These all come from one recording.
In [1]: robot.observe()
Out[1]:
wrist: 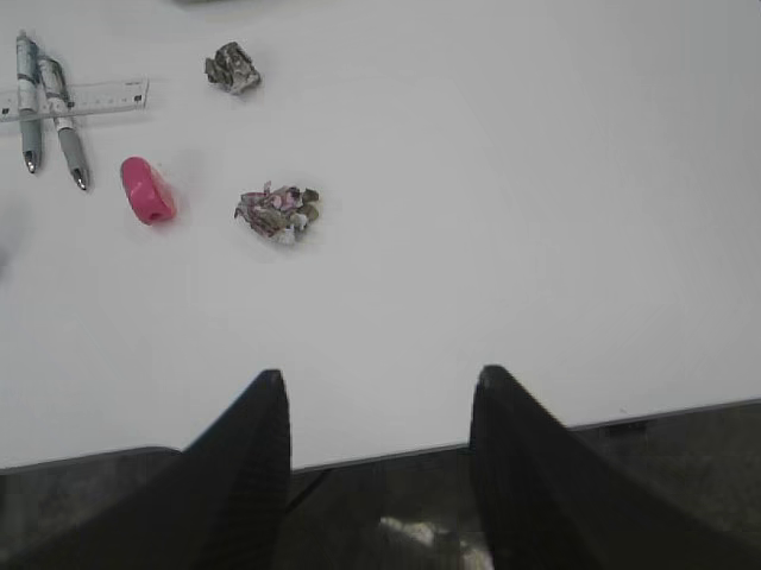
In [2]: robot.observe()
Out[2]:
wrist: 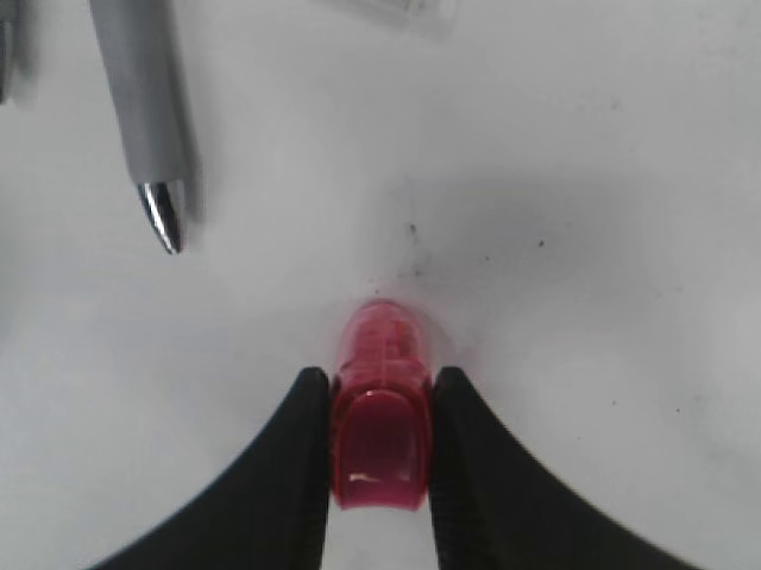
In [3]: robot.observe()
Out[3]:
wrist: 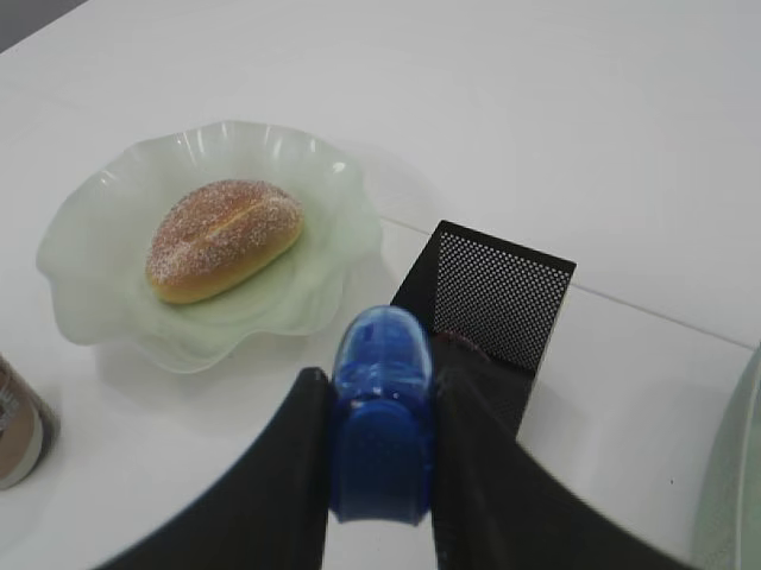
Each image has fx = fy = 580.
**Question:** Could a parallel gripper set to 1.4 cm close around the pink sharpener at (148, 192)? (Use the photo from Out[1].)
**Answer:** no

